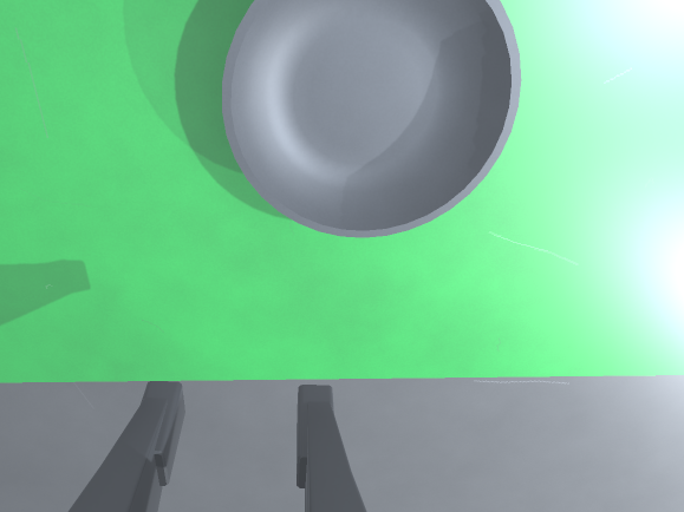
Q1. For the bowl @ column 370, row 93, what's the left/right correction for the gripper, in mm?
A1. Right by 40 mm.

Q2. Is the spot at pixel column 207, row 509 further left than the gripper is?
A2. Yes.

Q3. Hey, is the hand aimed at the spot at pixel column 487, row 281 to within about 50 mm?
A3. No.

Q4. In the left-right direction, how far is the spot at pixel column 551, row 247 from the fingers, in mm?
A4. Right by 121 mm.

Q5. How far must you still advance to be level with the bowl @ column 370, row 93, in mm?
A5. 89 mm.

